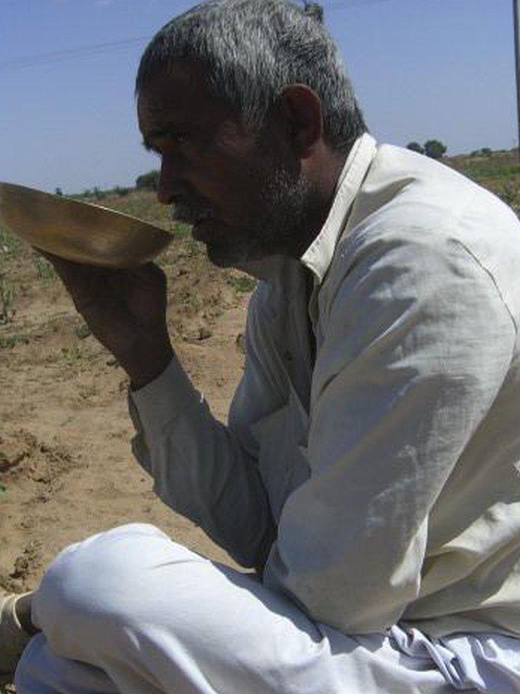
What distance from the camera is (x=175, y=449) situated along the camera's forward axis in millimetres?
2341

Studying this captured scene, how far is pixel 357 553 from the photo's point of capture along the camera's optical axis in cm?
160

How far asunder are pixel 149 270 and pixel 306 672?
3.44 feet

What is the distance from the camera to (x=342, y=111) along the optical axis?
1.91m

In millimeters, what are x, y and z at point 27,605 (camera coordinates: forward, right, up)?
(2361, -534, -594)

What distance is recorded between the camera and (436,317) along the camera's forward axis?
157 centimetres

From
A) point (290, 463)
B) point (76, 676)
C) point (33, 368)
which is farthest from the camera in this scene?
point (33, 368)

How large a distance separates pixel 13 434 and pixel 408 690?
10.7 ft

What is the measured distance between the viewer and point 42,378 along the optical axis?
20.5ft

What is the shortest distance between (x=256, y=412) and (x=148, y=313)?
0.34m

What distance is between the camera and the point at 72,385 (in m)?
5.83

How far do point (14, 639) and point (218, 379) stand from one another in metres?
3.11

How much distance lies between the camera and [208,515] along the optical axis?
235cm

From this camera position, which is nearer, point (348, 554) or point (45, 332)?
point (348, 554)

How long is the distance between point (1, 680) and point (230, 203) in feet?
4.29

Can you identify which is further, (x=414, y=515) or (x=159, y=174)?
(x=159, y=174)

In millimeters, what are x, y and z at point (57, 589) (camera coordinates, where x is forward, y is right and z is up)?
(1779, -351, -420)

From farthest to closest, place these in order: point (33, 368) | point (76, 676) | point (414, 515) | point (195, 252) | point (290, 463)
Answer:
point (195, 252) > point (33, 368) > point (290, 463) > point (76, 676) > point (414, 515)

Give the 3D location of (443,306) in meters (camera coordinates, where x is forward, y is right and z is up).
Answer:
(1.57, 0.28, 0.06)

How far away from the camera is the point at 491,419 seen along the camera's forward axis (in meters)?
1.70

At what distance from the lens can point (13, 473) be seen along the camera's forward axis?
4277 mm

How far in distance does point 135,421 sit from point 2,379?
13.7ft
